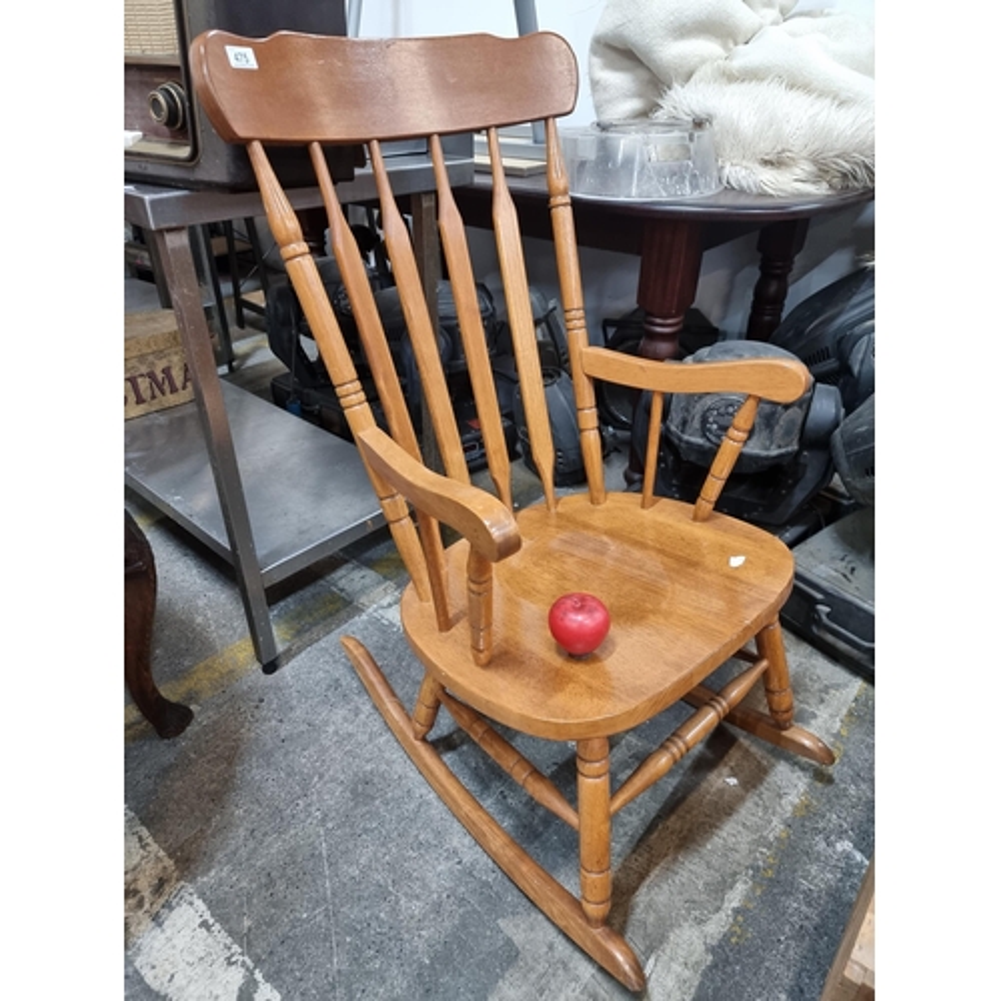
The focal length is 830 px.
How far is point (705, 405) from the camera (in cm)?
133.7
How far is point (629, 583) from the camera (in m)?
1.033
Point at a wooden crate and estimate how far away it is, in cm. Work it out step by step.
Position in the image: (153, 363)
Endpoints: (151, 311), (155, 411)
Size in the image = sqrt((155 - 151)^2 + (411 - 311)^2) = 100 px
Real size: about 22.8 cm
Distance = focal length * real size / size in the image = 830 * 22.8 / 100 = 189.2 cm
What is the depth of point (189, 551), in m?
1.711
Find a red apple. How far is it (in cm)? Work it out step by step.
Position in the image: (579, 623)
Endpoints: (571, 593), (587, 653)
Size in the image = sqrt((587 - 571)^2 + (653 - 593)^2) = 62 px
Real size: about 6.8 cm
Distance = focal length * real size / size in the image = 830 * 6.8 / 62 = 91.0 cm
